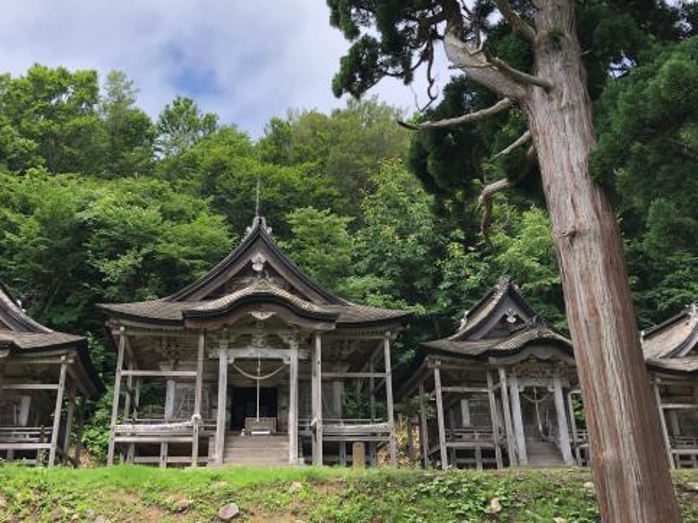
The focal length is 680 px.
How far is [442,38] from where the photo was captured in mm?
9526

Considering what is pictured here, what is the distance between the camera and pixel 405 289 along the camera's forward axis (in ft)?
95.1

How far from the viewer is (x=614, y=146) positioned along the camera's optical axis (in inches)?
278

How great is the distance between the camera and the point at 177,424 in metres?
15.1

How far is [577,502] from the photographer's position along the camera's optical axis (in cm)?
1047

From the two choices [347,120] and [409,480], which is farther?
[347,120]

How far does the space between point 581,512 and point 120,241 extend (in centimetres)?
2018

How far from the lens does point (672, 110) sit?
674 centimetres

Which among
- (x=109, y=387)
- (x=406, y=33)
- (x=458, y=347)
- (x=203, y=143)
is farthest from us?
(x=203, y=143)

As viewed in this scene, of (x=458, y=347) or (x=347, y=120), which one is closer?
(x=458, y=347)

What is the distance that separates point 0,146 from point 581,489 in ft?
92.3

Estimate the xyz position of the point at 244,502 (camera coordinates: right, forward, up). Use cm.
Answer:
(-157, 1036, -362)

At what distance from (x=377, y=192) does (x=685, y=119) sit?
27.0 m

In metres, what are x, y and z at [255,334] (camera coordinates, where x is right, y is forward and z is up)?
(-2.22, 15.98, -1.71)

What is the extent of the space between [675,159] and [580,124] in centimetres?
108

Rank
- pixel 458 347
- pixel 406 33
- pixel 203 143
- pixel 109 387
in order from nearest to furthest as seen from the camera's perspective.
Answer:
1. pixel 406 33
2. pixel 458 347
3. pixel 109 387
4. pixel 203 143

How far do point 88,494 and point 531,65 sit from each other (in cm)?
917

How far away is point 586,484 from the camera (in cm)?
1094

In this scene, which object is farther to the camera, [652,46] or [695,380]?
[695,380]

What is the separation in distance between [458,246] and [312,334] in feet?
46.2

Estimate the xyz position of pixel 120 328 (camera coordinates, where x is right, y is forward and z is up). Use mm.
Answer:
(-5418, 16027, -1589)

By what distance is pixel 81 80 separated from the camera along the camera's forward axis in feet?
117

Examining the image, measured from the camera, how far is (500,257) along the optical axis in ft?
89.3
